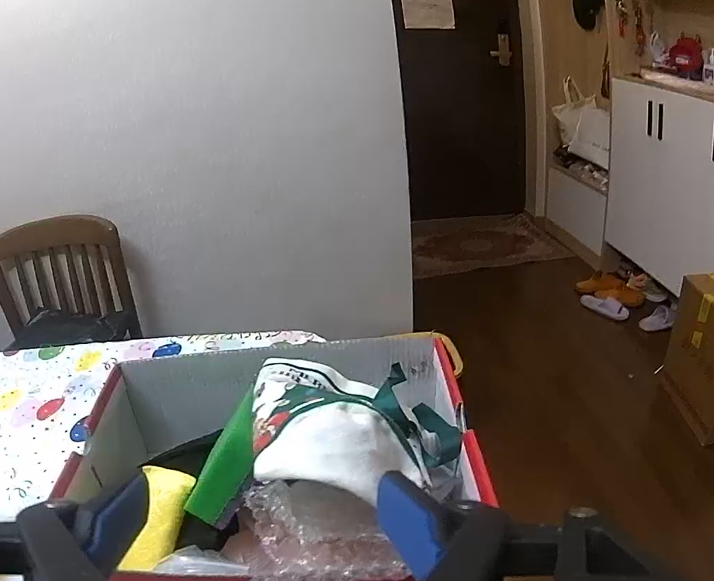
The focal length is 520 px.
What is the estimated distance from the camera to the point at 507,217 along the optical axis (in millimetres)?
3148

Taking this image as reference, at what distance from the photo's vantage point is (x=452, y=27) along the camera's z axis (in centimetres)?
264.4

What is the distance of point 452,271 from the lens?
2.525 meters

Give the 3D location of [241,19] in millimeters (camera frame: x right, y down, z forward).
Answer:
(-240, -642, 1090)

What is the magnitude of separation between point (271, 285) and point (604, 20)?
2433 mm

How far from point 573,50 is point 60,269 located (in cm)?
277.0

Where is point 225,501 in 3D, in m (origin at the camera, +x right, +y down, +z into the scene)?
(-0.077, 0.126, 0.289)

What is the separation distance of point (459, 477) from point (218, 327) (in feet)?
3.885

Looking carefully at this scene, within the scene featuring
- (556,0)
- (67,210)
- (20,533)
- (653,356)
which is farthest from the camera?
(556,0)

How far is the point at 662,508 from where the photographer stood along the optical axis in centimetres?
118.5

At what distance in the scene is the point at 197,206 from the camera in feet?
4.140

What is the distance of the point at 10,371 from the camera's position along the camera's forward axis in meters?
0.596

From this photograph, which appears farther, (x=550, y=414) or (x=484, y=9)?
(x=484, y=9)

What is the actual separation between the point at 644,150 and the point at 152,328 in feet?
6.631

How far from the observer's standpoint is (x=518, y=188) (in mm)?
3100

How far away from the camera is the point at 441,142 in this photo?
290.1 centimetres

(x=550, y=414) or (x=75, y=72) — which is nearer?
(x=75, y=72)

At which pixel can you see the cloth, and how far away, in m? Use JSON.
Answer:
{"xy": [334, 441], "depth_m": 0.225}
